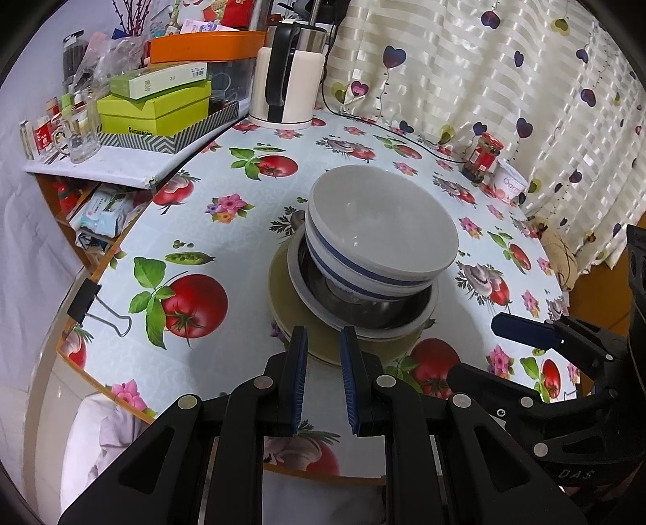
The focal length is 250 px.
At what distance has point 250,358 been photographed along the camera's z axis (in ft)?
0.636

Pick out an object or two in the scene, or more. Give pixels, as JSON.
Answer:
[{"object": "white kettle", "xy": [284, 93]}, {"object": "dark-lined bowl", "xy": [363, 311]}, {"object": "binder clip", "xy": [97, 306]}]

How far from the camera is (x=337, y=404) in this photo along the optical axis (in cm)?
18.5

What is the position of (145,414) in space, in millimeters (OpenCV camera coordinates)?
(-144, 118, 140)

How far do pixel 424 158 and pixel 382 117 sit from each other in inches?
7.42

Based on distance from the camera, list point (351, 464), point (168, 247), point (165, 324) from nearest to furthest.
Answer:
point (351, 464) → point (165, 324) → point (168, 247)

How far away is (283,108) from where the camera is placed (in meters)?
0.416

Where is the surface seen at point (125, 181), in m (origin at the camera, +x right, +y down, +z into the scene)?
(-0.327, -0.151, 0.299)

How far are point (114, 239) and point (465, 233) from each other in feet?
2.776

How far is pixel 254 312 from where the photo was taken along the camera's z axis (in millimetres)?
219

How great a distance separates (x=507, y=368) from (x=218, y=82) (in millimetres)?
795

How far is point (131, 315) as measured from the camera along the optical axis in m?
0.186

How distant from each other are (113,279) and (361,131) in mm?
593

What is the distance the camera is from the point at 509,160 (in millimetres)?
571

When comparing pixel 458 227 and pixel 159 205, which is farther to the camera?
pixel 458 227

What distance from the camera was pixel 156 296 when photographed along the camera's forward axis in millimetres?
204

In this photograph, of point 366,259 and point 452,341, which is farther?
point 452,341

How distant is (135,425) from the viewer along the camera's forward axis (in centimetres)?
13.1
